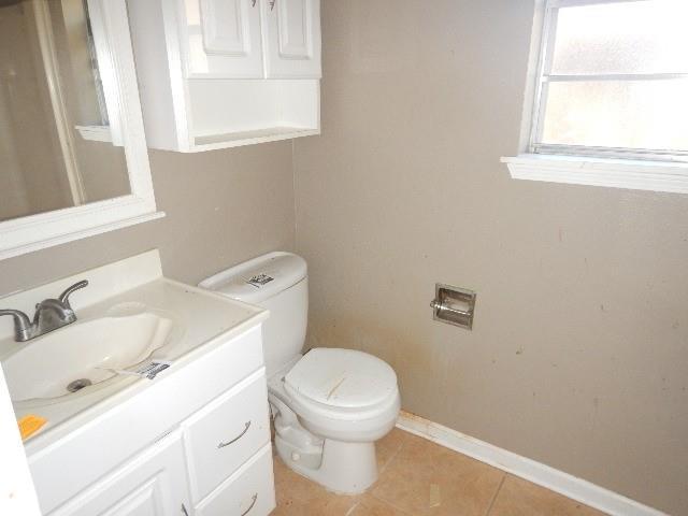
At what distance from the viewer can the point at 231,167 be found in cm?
170

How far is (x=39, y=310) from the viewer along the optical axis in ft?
3.95

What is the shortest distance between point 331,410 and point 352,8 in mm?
1404

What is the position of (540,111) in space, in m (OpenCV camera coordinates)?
(0.64, -0.48, 1.53)

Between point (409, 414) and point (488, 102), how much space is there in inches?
52.3

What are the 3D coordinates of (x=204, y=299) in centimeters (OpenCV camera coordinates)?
(-42, 12, 140)

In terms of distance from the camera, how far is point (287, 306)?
69.2 inches

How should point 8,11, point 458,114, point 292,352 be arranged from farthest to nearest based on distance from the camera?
point 292,352 → point 458,114 → point 8,11

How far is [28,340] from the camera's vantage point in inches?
46.0

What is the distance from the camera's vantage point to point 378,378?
1.68m

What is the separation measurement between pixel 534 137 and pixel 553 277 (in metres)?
0.47

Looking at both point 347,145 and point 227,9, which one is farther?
point 347,145

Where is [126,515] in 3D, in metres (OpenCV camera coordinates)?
(-0.49, 0.58, 1.06)

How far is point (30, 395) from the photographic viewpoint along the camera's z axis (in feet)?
3.67

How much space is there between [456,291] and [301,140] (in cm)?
87

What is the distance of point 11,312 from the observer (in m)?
1.12

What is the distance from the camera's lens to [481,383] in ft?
5.95

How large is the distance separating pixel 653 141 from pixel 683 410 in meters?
0.83

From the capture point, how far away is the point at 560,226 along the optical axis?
4.88 ft

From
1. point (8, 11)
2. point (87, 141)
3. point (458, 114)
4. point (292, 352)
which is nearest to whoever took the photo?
point (8, 11)

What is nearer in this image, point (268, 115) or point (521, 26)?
point (521, 26)

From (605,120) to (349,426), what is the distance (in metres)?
1.27

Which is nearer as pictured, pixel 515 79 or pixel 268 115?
pixel 515 79
